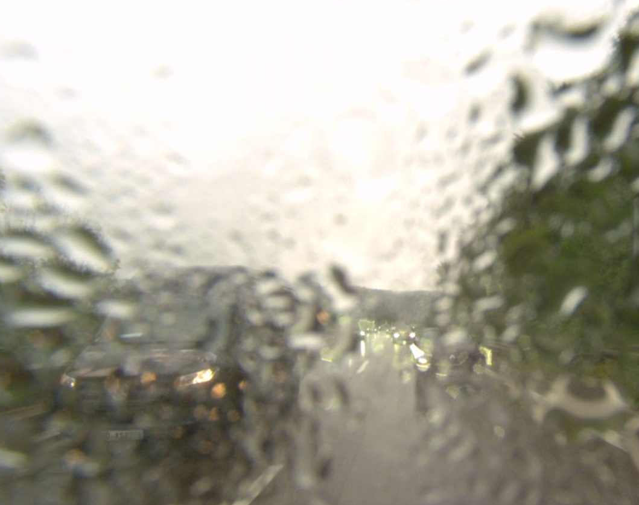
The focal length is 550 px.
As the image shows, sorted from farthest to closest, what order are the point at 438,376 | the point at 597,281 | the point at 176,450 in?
1. the point at 597,281
2. the point at 438,376
3. the point at 176,450

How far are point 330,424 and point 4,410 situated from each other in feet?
18.6

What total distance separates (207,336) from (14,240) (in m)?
26.8

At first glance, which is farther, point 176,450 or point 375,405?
point 375,405

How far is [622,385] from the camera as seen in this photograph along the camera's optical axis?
28.6 feet

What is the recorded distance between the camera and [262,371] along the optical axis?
28.9 ft

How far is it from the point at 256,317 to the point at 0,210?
2210 centimetres

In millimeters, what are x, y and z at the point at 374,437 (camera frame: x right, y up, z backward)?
(847, -2744, -7831)

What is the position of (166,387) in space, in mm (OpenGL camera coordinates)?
(-1681, -1571, -6519)

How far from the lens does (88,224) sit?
35191 millimetres

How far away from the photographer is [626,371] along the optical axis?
8669 mm

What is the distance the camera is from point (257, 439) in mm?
8218

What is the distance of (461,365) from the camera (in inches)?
570

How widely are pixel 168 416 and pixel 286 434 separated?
2.47 meters

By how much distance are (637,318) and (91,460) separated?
49.9 feet

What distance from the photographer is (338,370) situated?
19.3 metres

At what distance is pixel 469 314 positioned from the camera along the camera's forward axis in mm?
40238

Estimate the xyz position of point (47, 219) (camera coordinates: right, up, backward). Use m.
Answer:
(-12.74, 1.28, -29.89)

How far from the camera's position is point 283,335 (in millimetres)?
10552

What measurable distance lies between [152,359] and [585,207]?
25760 millimetres

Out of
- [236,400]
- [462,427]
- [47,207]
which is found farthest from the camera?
[47,207]

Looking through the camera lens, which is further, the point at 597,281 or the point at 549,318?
the point at 549,318

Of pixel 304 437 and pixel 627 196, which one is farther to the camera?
pixel 627 196
